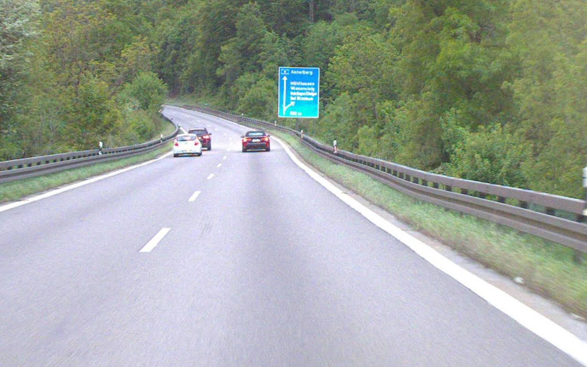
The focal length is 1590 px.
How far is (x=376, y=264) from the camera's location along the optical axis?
66.7 feet

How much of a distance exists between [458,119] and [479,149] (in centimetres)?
642

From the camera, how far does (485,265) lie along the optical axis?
2073 centimetres

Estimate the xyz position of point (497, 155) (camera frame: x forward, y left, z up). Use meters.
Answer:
(64.55, -8.28, 1.12)

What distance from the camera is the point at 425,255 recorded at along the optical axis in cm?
2203

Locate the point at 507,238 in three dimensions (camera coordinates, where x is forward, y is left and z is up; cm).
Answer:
(2118, -285, -73)

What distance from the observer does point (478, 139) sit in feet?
226

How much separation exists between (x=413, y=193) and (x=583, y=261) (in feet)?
57.7

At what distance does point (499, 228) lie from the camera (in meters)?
22.6

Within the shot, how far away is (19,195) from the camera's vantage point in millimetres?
39762

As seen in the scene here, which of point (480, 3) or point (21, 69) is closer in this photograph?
point (21, 69)

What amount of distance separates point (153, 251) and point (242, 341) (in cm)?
1001

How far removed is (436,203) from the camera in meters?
31.5

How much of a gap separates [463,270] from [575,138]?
2726 centimetres

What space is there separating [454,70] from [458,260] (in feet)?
177

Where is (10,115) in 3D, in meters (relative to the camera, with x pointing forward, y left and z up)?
(64.81, 11.59, 2.78)

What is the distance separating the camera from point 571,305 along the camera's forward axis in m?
15.6

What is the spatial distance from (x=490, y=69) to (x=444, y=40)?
13.8 feet

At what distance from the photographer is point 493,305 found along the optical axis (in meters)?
15.5
